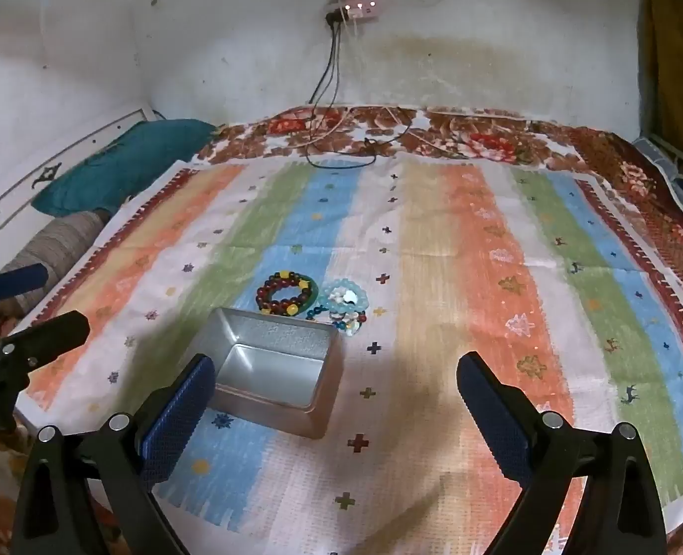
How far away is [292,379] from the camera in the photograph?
1.022ft

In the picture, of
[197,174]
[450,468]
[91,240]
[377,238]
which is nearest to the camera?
[450,468]

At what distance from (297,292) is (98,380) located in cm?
31.9

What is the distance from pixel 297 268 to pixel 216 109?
0.980m

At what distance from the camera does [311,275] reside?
442mm

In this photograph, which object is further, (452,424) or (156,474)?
(452,424)

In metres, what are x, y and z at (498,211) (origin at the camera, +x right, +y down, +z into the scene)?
(0.310, -0.129, 0.538)

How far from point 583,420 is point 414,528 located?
0.688 feet

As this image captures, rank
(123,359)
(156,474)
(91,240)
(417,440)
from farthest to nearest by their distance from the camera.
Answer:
(91,240) → (123,359) → (417,440) → (156,474)

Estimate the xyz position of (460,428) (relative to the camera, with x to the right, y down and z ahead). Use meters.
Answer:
(0.113, 0.144, 0.251)

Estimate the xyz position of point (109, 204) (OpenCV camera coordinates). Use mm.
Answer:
(-639, -199, 647)

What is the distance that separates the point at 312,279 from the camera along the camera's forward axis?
435 millimetres

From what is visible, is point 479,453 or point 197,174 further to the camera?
point 197,174

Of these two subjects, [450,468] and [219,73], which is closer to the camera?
[450,468]

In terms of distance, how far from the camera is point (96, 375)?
1.008 ft

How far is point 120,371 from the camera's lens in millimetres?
316

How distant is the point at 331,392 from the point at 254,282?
0.228 metres

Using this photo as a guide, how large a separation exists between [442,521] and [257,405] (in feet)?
0.615

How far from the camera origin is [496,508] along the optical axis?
0.598ft

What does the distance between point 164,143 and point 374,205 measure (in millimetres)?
779

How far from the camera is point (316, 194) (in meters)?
0.631

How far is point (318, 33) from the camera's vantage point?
2.592 ft

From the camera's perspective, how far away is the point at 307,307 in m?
0.397
